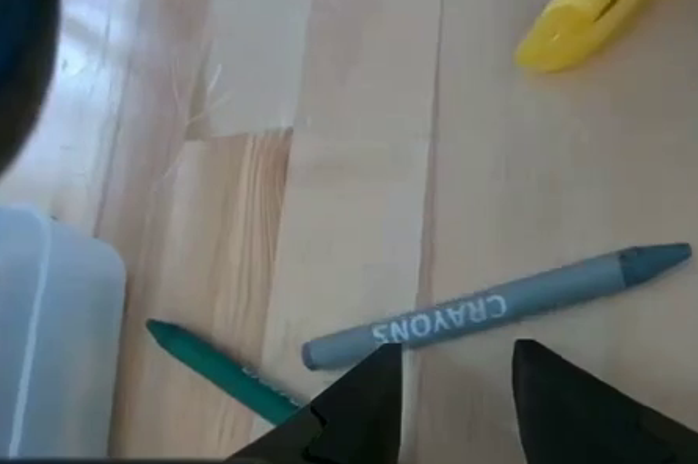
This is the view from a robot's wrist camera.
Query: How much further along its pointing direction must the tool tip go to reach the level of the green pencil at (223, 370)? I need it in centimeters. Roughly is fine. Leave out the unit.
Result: 2
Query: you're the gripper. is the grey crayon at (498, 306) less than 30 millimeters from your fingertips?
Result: Yes.
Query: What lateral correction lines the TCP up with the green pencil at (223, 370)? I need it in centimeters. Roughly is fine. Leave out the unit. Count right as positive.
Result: -6
